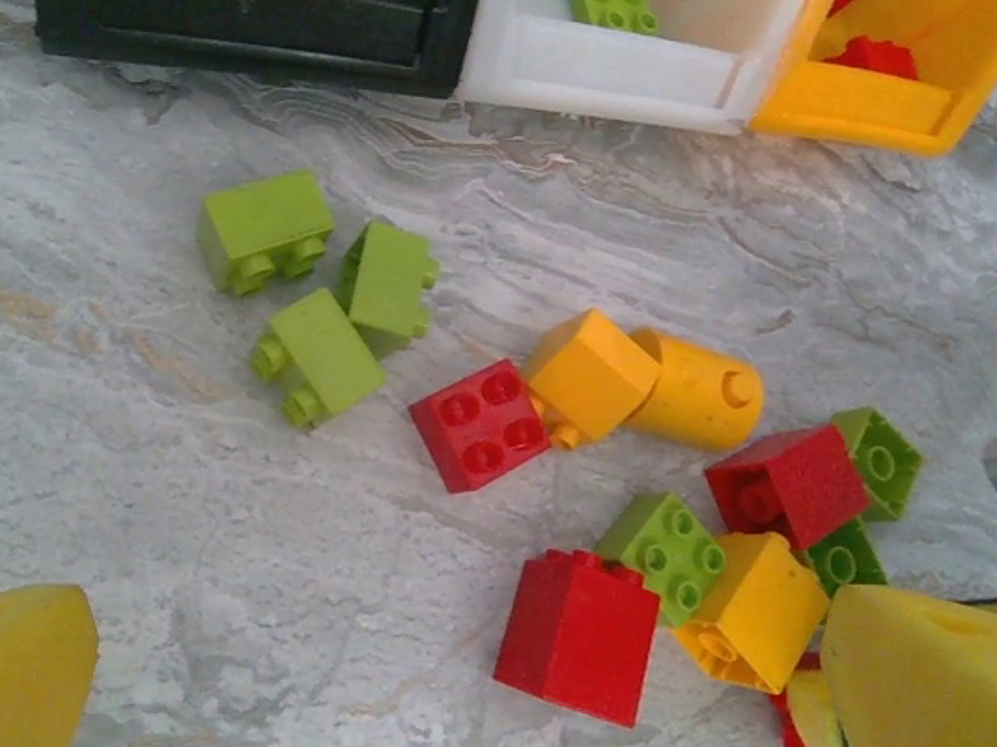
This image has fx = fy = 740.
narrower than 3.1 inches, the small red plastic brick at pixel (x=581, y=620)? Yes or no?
Yes.
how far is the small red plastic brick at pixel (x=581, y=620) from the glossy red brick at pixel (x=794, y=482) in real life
3.8 inches.
